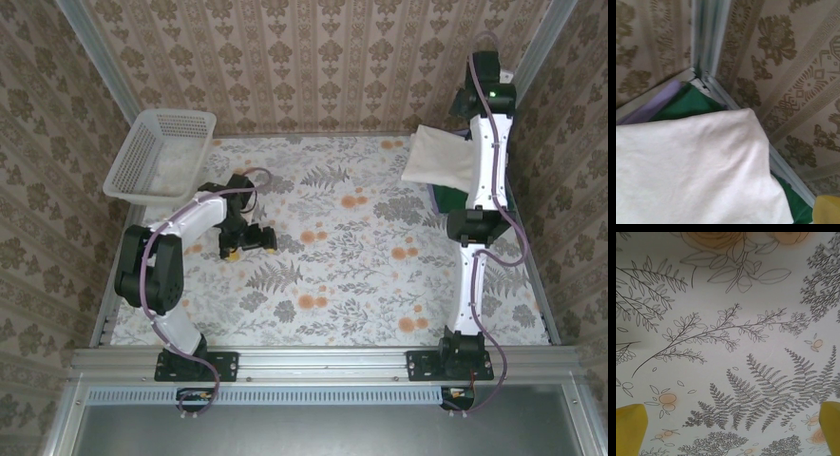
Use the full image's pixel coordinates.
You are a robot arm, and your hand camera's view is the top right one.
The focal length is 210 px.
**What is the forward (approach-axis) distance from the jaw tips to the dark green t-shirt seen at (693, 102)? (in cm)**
approx. 26.5 cm

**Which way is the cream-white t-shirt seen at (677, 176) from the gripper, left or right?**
left

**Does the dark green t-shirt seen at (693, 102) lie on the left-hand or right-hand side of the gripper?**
left

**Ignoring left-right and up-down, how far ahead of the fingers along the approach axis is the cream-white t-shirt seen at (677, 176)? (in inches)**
approx. 6.7 in

